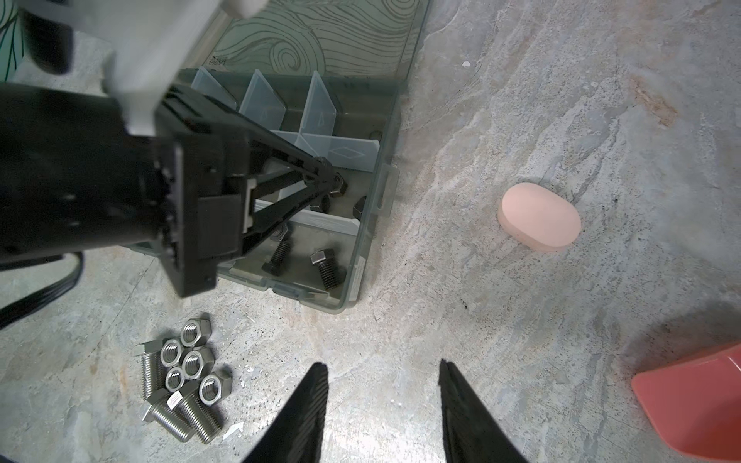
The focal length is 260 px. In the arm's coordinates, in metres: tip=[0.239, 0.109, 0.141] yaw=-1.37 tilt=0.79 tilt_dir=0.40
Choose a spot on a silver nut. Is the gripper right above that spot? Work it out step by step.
Silver nut: pixel (199, 359)
Spot straight below the gripper: (409, 341)
Offset right in the picture ~ -0.204 m
Offset up in the picture ~ -0.018 m
Picture right, in the arm's axes = (cos(yaw), sin(yaw)) = (cos(-1.37), sin(-1.37)) = (0.199, -0.980)
Picture up, in the arm's axes = (-sin(yaw), cos(yaw)) = (0.980, 0.199)
Move = offset right * picture right + offset up * picture up = -0.204 * (0.199, -0.980) + (-0.018) * (0.980, 0.199) = (-0.058, 0.196) m
Goal = tip + move = (0.239, 0.109) + (-0.058, 0.196) = (0.181, 0.305) m
Distance to move = sqrt((-0.058)**2 + 0.196**2) = 0.204 m
Lined up (within 0.02 m)? 0.204 >= 0.02, so no
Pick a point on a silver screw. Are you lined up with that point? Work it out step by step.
Silver screw: pixel (183, 401)
Spot straight below the gripper: (409, 341)
Offset right in the picture ~ -0.199 m
Offset up in the picture ~ -0.046 m
Picture right, in the arm's axes = (cos(yaw), sin(yaw)) = (cos(-1.37), sin(-1.37)) = (0.199, -0.980)
Picture up, in the arm's axes = (-sin(yaw), cos(yaw)) = (0.980, 0.199)
Move = offset right * picture right + offset up * picture up = -0.199 * (0.199, -0.980) + (-0.046) * (0.980, 0.199) = (-0.085, 0.186) m
Goal = tip + move = (0.239, 0.109) + (-0.085, 0.186) = (0.154, 0.295) m
Distance to move = sqrt((-0.085)**2 + 0.186**2) = 0.205 m
Lined up (within 0.02 m)? 0.205 >= 0.02, so no
